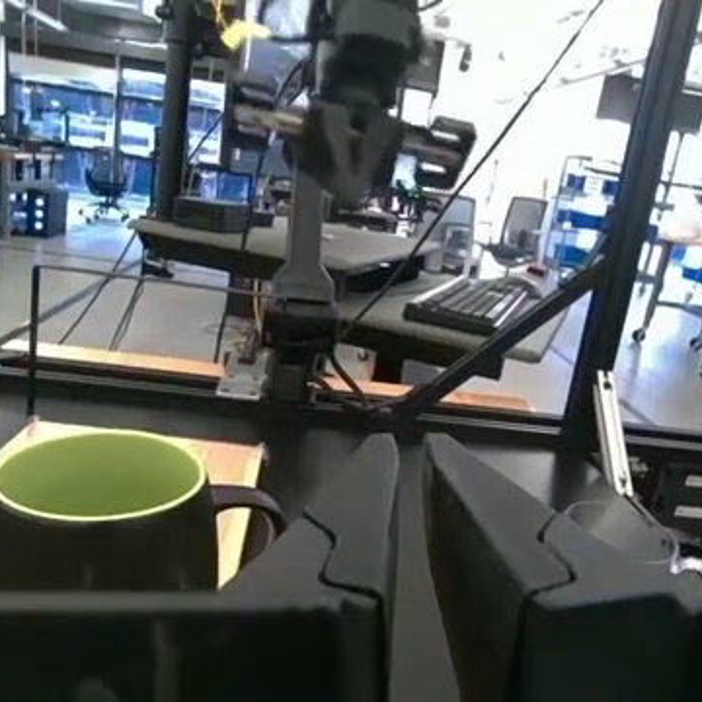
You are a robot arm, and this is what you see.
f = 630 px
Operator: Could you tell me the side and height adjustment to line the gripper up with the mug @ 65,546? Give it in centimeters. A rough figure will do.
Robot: 11 centimeters to the left and 8 centimeters down
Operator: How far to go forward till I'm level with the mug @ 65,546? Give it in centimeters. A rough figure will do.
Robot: about 9 centimeters
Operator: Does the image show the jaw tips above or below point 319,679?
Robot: above
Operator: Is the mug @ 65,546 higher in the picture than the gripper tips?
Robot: no
